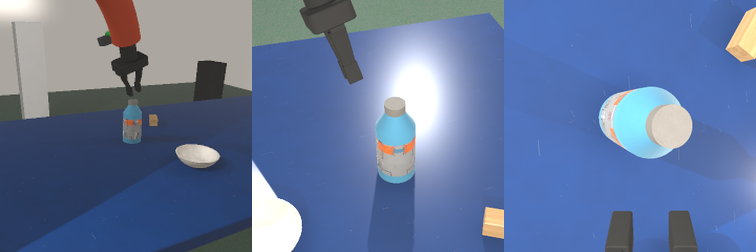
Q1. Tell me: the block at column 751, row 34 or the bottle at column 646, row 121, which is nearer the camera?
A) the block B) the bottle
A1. B

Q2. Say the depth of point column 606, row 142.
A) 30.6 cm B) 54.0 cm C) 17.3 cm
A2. A

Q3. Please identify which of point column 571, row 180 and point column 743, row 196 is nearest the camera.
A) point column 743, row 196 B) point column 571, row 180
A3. B

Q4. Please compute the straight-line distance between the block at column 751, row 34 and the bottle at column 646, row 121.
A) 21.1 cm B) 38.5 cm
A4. A

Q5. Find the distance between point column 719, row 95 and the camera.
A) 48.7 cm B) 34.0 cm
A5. B

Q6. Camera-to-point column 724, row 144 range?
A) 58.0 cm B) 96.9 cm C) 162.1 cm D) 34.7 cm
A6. D

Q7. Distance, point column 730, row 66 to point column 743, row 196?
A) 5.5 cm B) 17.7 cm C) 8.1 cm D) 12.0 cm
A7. B

